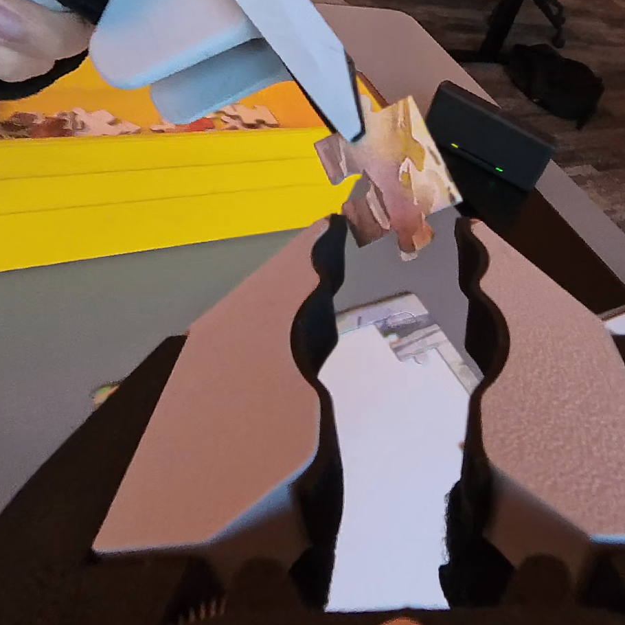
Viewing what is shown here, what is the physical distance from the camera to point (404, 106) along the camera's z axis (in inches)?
5.71

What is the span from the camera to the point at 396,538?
297mm

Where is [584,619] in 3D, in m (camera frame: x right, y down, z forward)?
(0.026, 0.029, 0.051)

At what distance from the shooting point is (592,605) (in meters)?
0.064

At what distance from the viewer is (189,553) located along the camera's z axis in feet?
0.225

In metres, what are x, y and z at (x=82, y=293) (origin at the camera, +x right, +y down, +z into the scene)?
(-0.129, -0.014, 0.358)

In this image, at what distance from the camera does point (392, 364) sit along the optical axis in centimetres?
36.5

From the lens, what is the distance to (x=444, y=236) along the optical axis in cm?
45.7

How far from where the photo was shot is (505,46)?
2.552 metres

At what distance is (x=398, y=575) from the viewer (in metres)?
0.286

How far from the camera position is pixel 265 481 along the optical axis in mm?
74
